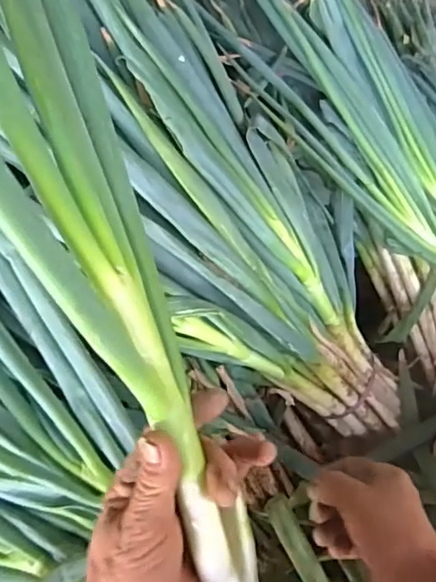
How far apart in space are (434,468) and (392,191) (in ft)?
1.475

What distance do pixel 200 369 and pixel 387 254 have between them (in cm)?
40.0

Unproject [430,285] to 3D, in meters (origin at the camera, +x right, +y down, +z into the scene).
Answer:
(0.387, -0.011, 0.900)

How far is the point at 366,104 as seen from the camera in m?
0.830

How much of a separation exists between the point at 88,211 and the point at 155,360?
8.5 cm

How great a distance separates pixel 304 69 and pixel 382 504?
67.4cm

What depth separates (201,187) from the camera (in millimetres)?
632

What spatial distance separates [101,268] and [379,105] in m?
0.722

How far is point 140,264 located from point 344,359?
572mm

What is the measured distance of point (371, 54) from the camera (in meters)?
0.821

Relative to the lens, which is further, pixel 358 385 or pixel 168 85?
pixel 358 385

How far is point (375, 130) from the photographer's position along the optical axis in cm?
84.1

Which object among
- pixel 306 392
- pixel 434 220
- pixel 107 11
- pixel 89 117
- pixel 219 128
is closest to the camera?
pixel 89 117

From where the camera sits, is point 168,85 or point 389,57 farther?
point 389,57

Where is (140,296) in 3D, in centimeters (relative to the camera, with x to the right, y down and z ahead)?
(-3.9, 0.2, 29.0)

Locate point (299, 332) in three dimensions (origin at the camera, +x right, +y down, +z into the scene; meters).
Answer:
(0.116, 0.056, 0.730)

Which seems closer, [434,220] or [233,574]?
[233,574]

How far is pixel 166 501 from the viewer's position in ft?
0.942

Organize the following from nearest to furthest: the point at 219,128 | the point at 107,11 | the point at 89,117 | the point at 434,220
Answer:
the point at 89,117 < the point at 107,11 < the point at 219,128 < the point at 434,220

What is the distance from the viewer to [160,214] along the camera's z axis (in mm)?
629

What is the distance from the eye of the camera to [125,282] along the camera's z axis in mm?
282

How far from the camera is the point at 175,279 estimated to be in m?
0.664

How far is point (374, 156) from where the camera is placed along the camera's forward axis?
0.842 metres
